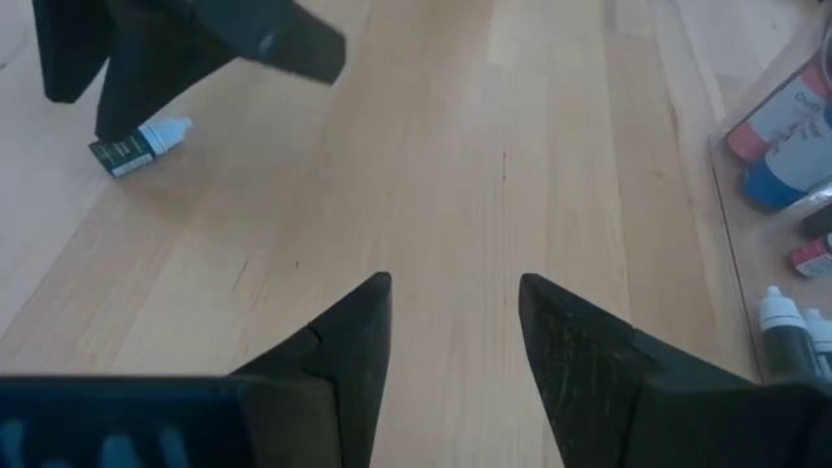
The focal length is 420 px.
Question: Rotate the picture so its left edge becomes the top. Is the white cap at (778, 310) now below or above the bottle at (125, 155)?
Answer: below

Question: If the wrist camera were aimed at the white cap at (778, 310), which way should it pan to aim at the bottle at (125, 155), right or left?
Answer: left

